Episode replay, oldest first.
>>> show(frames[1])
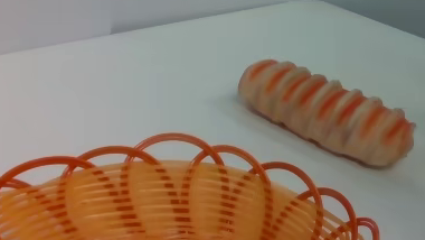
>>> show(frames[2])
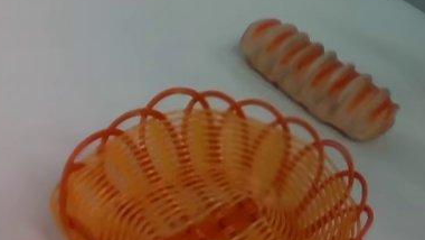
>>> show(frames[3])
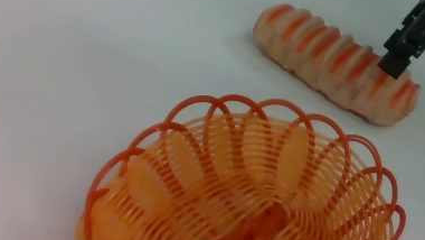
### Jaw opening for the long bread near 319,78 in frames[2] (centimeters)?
I'd say 5.2 centimetres.

